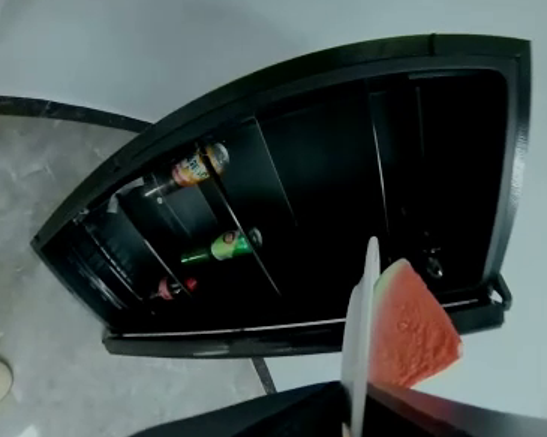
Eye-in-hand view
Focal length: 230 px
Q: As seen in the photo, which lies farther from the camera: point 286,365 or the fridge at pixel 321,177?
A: point 286,365
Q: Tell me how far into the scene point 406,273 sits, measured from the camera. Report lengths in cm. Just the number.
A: 11.9
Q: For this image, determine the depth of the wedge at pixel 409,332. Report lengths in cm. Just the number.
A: 10.2
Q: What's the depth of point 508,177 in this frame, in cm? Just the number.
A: 17.6
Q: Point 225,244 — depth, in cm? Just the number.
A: 55.3
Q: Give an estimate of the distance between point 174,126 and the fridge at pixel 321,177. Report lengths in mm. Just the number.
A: 326
